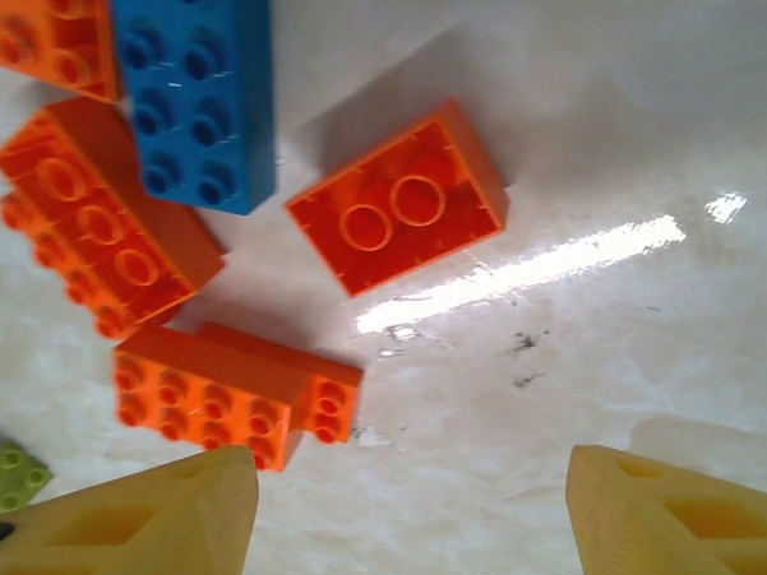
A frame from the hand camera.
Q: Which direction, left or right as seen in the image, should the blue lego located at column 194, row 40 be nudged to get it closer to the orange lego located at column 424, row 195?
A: right
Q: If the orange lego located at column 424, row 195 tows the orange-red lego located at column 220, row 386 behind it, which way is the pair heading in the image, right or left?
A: right
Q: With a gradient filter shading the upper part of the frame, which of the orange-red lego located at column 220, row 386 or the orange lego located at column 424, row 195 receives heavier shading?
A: the orange lego
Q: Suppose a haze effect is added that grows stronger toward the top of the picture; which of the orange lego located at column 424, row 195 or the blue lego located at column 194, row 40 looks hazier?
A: the blue lego
